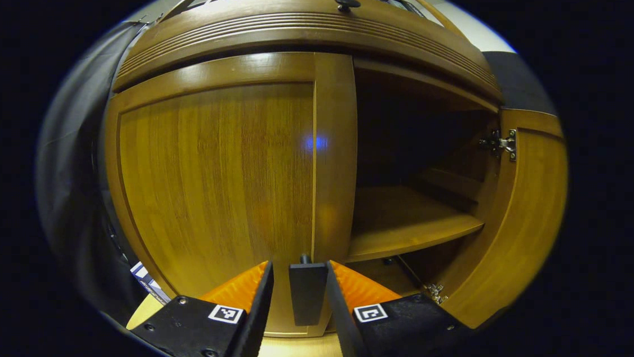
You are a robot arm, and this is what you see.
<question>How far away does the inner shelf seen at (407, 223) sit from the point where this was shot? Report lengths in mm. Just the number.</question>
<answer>222</answer>
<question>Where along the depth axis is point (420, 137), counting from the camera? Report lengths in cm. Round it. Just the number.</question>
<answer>37</answer>
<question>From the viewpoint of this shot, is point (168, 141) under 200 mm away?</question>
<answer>yes</answer>
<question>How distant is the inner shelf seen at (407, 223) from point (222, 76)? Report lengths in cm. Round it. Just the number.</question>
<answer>28</answer>
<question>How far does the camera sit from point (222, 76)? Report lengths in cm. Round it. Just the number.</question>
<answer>10</answer>
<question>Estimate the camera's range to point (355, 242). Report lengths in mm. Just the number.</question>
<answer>186</answer>
